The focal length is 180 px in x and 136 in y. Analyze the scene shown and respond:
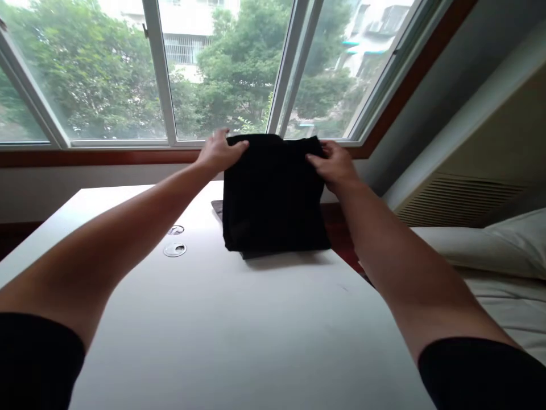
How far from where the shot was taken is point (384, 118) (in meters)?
1.648

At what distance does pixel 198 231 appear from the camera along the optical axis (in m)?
0.550

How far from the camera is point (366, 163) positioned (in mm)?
1873

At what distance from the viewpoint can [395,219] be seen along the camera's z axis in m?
0.326

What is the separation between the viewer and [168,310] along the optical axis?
0.333m

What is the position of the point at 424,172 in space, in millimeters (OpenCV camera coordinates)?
(1044, -315, 1693)

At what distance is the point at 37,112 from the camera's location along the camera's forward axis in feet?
2.079

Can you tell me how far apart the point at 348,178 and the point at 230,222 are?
0.230m

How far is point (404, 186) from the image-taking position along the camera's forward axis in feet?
6.095

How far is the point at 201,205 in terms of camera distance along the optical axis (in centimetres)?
68.9

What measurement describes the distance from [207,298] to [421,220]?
200.8cm

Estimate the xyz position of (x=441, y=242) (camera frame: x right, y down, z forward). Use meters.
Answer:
(0.951, 0.296, 1.417)

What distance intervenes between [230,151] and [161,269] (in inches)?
16.22

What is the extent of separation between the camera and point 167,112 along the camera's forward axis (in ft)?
3.041

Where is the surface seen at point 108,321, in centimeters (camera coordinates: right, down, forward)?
(-34.5, 33.5, 29.7)
